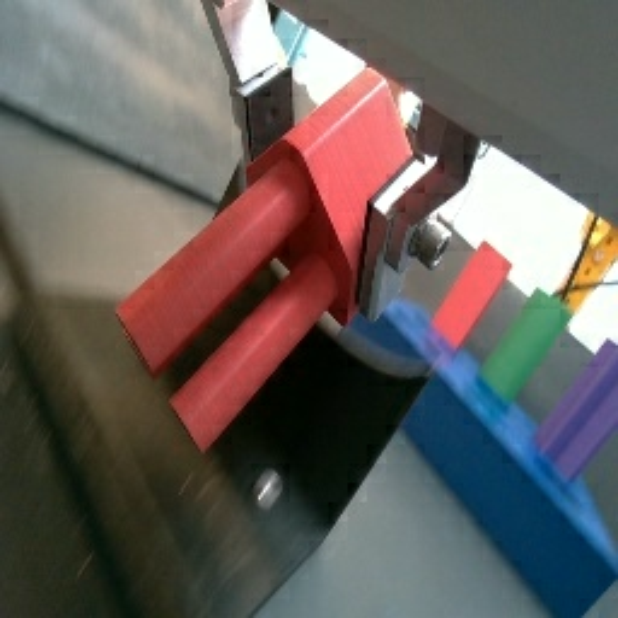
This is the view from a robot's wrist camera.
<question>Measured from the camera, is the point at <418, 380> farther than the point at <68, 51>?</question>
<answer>no</answer>
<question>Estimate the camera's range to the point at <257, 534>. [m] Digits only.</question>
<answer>0.133</answer>
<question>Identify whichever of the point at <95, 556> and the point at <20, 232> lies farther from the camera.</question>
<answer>point at <20, 232></answer>
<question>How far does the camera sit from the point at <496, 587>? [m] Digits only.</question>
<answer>0.236</answer>
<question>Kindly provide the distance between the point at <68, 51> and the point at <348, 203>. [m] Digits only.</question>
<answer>0.274</answer>
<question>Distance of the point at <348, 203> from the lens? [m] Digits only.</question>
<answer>0.113</answer>
